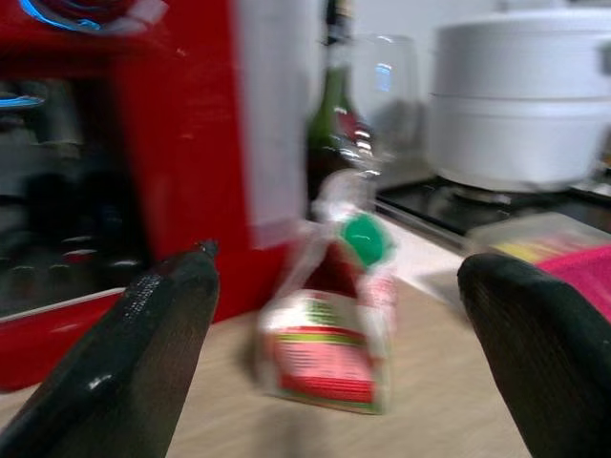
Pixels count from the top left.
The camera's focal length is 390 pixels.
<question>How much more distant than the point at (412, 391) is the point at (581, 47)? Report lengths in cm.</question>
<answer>14.4 centimetres.</answer>
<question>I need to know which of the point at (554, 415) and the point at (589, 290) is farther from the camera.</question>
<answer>The point at (589, 290).</answer>
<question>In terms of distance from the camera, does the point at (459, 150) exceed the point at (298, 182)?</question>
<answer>Yes.</answer>
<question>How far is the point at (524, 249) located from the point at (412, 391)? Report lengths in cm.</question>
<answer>12.2 centimetres.</answer>
